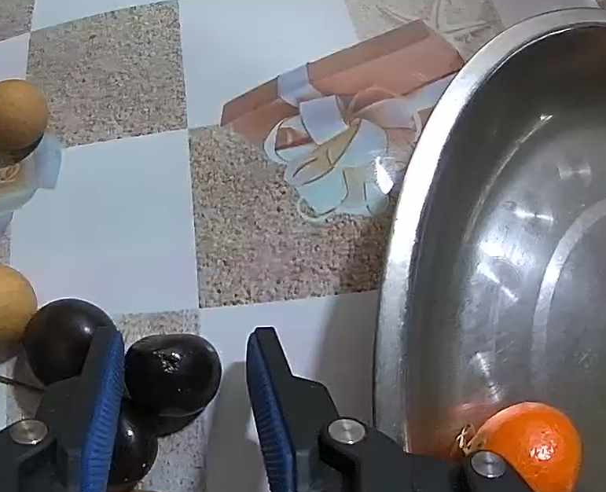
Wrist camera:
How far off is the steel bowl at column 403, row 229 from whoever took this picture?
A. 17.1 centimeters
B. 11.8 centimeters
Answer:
B
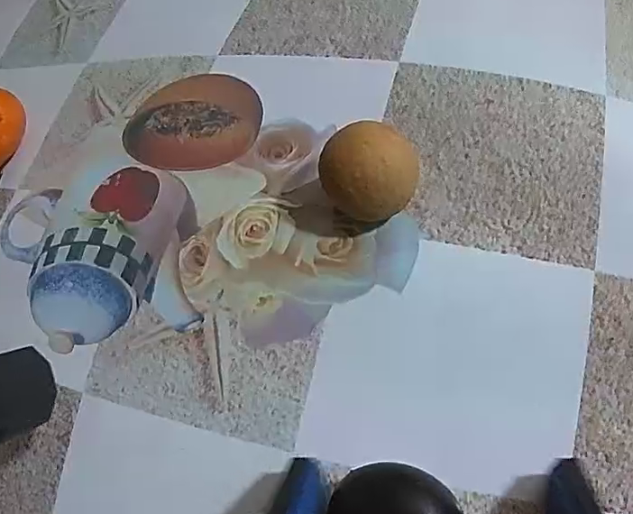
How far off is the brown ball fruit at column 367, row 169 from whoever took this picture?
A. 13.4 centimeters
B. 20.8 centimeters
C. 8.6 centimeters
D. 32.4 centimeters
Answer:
A
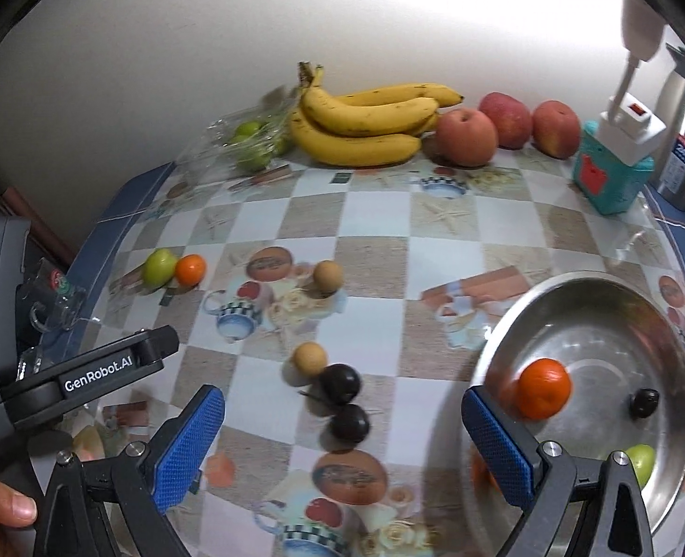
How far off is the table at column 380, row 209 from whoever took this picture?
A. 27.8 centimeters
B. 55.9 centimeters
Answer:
A
